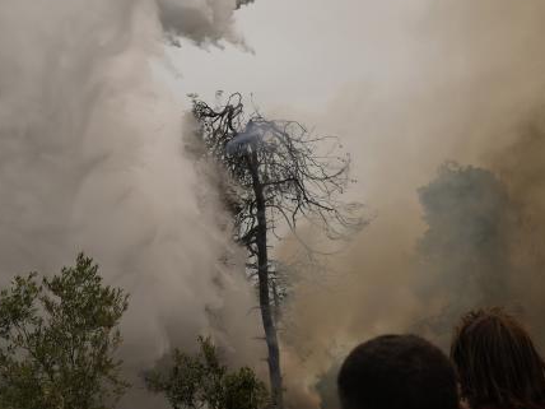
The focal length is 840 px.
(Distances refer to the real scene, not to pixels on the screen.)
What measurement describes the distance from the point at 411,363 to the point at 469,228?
86.0 feet

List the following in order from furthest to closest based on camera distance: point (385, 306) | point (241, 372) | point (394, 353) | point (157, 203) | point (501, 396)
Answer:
point (385, 306) → point (157, 203) → point (241, 372) → point (501, 396) → point (394, 353)

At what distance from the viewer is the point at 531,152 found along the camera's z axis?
92.3 ft

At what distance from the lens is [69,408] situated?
11254 mm

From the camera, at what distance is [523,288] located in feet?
86.7

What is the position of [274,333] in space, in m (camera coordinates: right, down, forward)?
(0.04, 3.67, 24.35)

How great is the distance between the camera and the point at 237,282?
79.2 feet

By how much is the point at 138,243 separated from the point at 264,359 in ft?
18.9

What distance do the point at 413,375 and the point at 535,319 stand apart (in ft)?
82.8

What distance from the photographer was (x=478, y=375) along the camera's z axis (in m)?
2.81

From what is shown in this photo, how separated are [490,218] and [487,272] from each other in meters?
1.73

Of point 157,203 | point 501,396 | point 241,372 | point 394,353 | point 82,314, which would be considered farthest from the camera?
point 157,203

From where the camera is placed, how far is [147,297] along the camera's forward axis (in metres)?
20.8

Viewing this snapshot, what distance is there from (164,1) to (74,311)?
10.2 m

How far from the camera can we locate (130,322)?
67.1 ft

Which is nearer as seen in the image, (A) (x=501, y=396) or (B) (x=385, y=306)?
(A) (x=501, y=396)

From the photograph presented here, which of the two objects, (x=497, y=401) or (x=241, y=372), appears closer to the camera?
(x=497, y=401)

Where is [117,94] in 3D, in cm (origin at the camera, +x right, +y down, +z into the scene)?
(-379, -268, 2036)

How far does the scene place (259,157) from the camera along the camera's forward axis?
951 inches

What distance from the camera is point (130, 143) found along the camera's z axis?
20877mm

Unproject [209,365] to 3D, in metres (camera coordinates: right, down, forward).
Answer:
(-1.35, 3.38, 17.97)

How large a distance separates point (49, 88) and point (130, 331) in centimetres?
614

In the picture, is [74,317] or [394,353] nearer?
[394,353]
